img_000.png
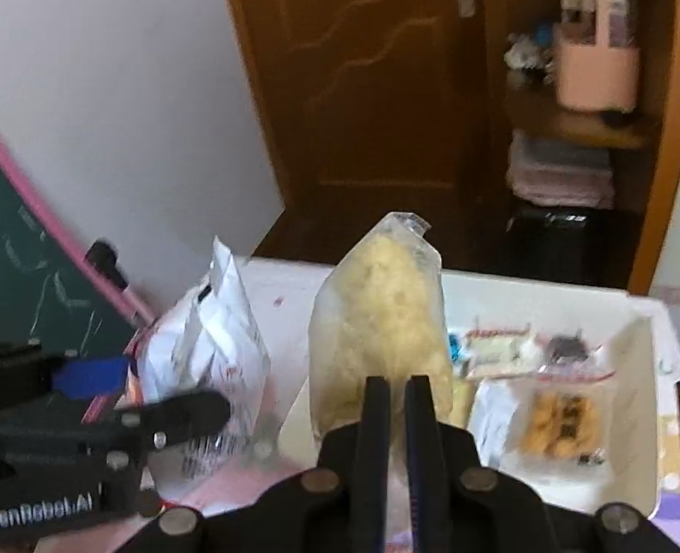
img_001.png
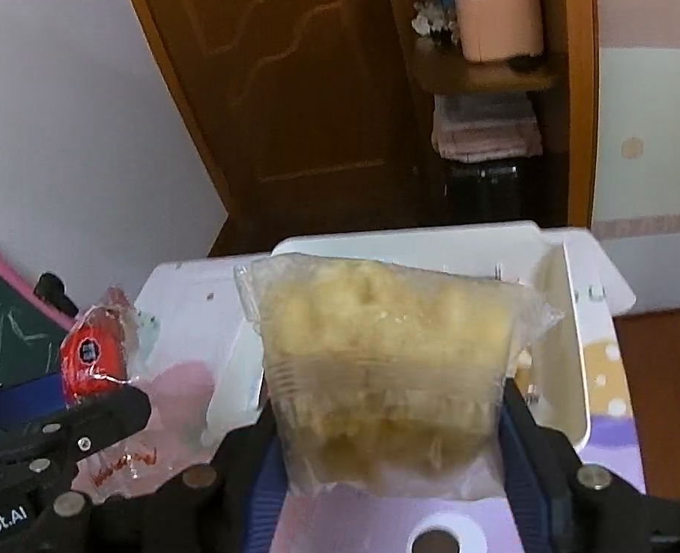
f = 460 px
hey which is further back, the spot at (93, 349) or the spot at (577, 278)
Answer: The spot at (577, 278) is the more distant one.
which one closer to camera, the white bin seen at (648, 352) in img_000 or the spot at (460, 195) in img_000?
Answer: Should be the white bin seen at (648, 352) in img_000.
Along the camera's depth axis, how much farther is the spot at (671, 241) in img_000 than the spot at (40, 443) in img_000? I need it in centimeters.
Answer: 65.5 centimetres farther.
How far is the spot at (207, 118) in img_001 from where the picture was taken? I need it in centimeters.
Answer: Depth: 160.5 centimetres.
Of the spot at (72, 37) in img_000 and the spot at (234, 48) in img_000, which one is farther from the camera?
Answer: The spot at (234, 48) in img_000 sits farther back.
